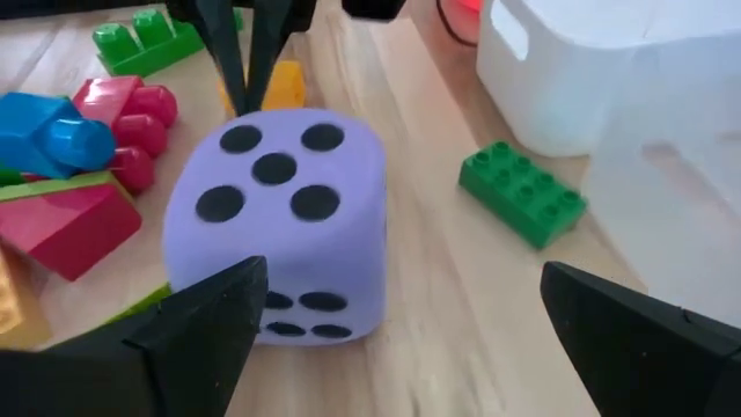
The Euclidean distance from the gripper fingertips to the purple die is 0.05 metres.
The Euclidean distance from the gripper fingertips to the green brick seen at 536,204 is 0.12 metres.
The Euclidean distance from the gripper fingertips to the yellow brick seen at 286,87 is 0.19 metres.
